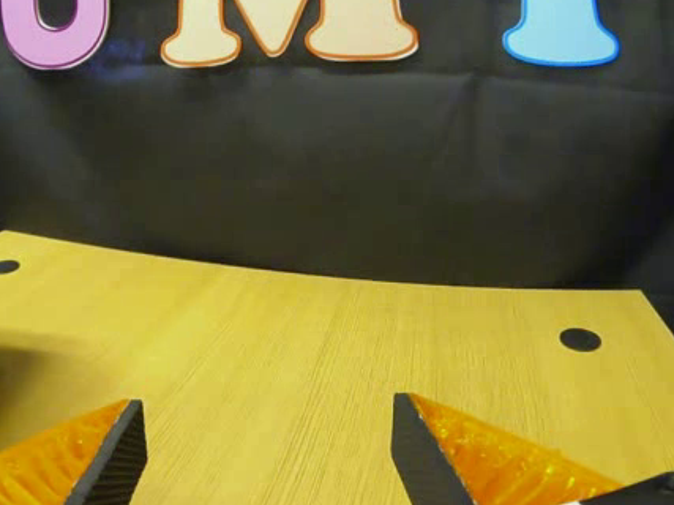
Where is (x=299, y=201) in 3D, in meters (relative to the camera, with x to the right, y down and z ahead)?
(-0.051, -0.080, 0.707)

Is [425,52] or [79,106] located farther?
[79,106]

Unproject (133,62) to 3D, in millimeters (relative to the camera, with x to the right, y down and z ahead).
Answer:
(-286, -311, 660)

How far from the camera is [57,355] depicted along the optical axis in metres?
0.49

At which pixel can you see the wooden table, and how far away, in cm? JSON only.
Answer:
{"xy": [288, 357], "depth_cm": 52.4}

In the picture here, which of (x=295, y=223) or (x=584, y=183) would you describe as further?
(x=295, y=223)

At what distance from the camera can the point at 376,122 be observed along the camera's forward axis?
0.65 meters

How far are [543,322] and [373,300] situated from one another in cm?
21.8

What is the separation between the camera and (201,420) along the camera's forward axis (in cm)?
41.8

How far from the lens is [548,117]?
1.993ft

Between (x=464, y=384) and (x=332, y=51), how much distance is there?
1.543 feet

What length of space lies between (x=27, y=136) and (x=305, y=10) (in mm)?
515

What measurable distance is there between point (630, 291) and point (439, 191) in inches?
12.97

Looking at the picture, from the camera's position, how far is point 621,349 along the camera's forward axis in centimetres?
53.0

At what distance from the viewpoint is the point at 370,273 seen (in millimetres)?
728

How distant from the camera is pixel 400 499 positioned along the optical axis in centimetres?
34.2

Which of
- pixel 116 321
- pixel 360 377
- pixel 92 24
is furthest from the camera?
pixel 92 24

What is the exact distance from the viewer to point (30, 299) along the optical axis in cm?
59.7
